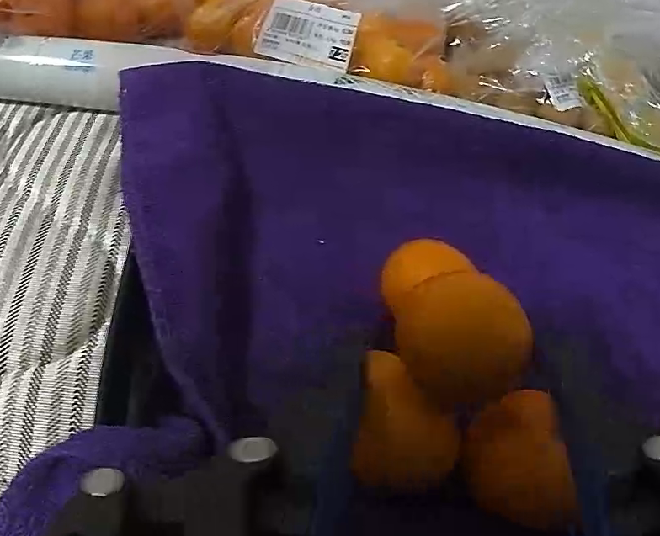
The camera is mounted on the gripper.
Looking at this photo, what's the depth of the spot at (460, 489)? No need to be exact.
14 cm
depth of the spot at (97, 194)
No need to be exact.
20 cm
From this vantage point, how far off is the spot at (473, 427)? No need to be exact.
13 cm
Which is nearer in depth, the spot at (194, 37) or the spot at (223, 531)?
The spot at (223, 531)
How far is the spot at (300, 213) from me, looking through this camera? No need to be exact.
21 cm
